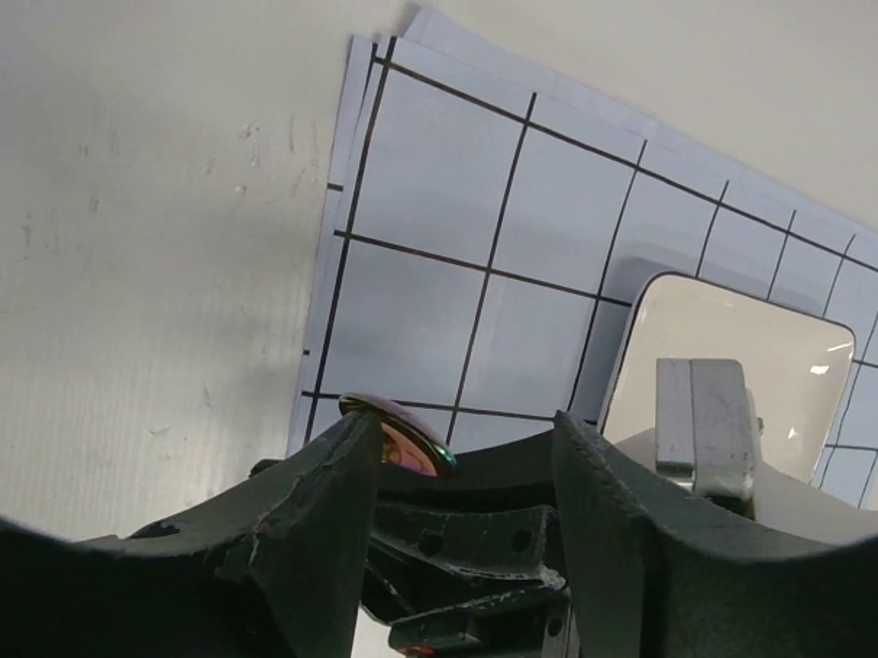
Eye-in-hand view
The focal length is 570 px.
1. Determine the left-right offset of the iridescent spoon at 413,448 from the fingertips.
1.6 cm left
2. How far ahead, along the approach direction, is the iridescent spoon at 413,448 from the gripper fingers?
1.0 cm
